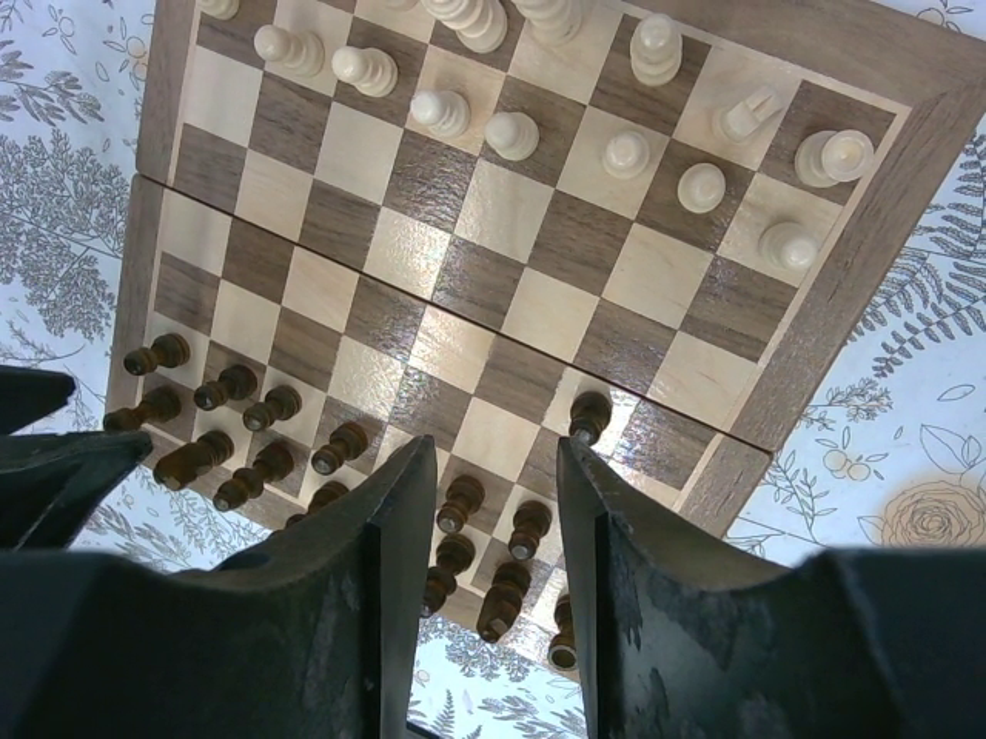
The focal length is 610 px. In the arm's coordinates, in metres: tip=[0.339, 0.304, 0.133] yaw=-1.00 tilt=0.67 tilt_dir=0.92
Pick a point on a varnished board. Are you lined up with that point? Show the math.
Varnished board: at (583, 265)
Spot straight below the gripper: (558, 368)
Gap right in the picture ≈ 0.009 m
Gap up in the picture ≈ 0.040 m
Picture right, in the arm's axes = (cos(yaw), sin(yaw)) = (cos(-1.00), sin(-1.00)) = (0.540, -0.841)
Picture up, in the arm's axes = (-sin(yaw), cos(yaw)) = (0.841, 0.540)
Move = gap right * picture right + gap up * picture up = 0.009 * (0.540, -0.841) + 0.040 * (0.841, 0.540) = (0.038, 0.014) m
New position = tip + move = (0.339, 0.304) + (0.038, 0.014) = (0.377, 0.318) m
Length of the move = sqrt(0.038^2 + 0.014^2) = 0.040 m
Lined up (within 0.02 m)? 0.040 >= 0.02, so no
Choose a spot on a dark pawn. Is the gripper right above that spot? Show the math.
Dark pawn: at (170, 350)
Spot straight below the gripper: (558, 368)
Gap right in the picture ≈ -0.176 m
Gap up in the picture ≈ 0.002 m
Picture right, in the arm's axes = (cos(yaw), sin(yaw)) = (cos(-1.00), sin(-1.00)) = (0.540, -0.841)
Picture up, in the arm's axes = (-sin(yaw), cos(yaw)) = (0.841, 0.540)
Move = gap right * picture right + gap up * picture up = -0.176 * (0.540, -0.841) + 0.002 * (0.841, 0.540) = (-0.093, 0.149) m
New position = tip + move = (0.339, 0.304) + (-0.093, 0.149) = (0.246, 0.453) m
Length of the move = sqrt((-0.093)^2 + 0.149^2) = 0.176 m
Lined up (within 0.02 m)? 0.176 >= 0.02, so no
